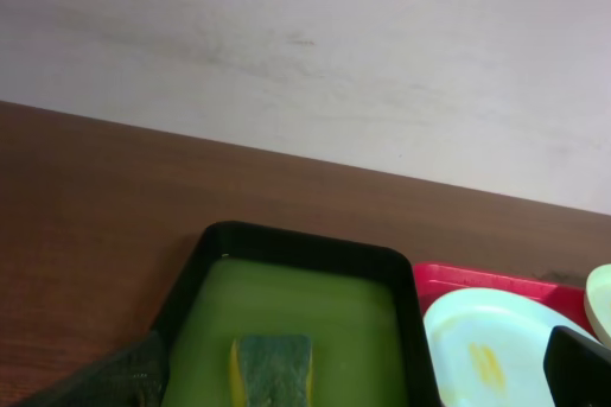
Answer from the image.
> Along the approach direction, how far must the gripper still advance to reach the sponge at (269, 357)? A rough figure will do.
0.12 m
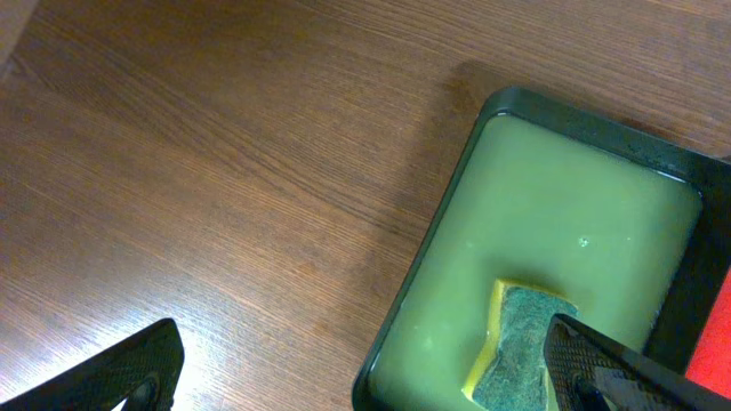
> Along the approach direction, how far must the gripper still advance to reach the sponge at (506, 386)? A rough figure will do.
0.11 m
